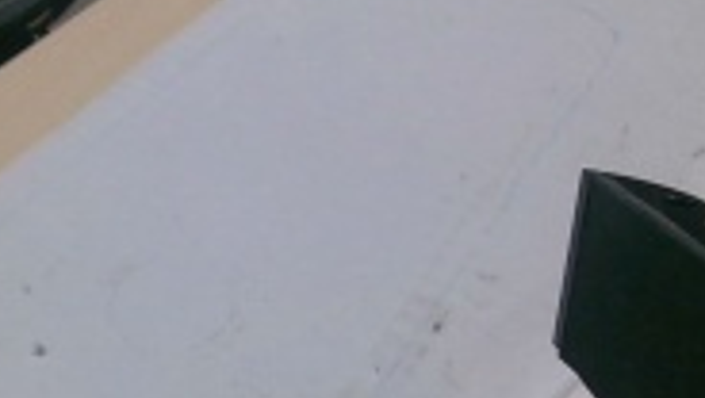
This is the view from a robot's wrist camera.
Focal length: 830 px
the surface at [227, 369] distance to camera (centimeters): 30.0
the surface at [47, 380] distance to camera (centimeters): 29.2
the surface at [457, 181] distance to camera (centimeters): 37.5
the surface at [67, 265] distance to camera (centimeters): 33.3
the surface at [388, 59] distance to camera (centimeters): 44.0
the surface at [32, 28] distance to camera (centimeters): 94.5
